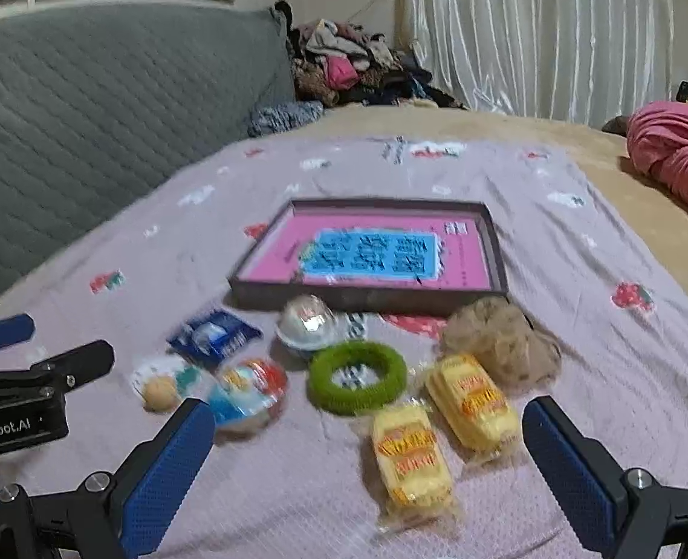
In this picture, how far from the camera is the spot at pixel x=529, y=300?
(a) 14 in
(b) 28 in
-> a
Length of the straight line joining the spot at pixel x=497, y=144 and the spot at pixel x=258, y=443?
(a) 37 in
(b) 22 in
-> a
For the spot at pixel x=522, y=144 and the spot at pixel x=258, y=443, whose distance to the camera is larger?
(a) the spot at pixel x=258, y=443
(b) the spot at pixel x=522, y=144
-> b
Work out how far the spot at pixel x=497, y=144 is from the camera's viewpoint.
(a) 6 in
(b) 20 in
(c) 11 in
(d) 36 in
-> d
Which sits closer to the camera, the spot at pixel x=340, y=438 or the spot at pixel x=661, y=198, in this frame?
(a) the spot at pixel x=661, y=198
(b) the spot at pixel x=340, y=438
-> b
How far apart are the spot at pixel x=340, y=438 and the spot at pixel x=356, y=150 in real space, point to point?
(a) 18 in
(b) 30 in
-> b
the depth at the spot at pixel x=356, y=150?
(a) 19 in
(b) 35 in
-> b
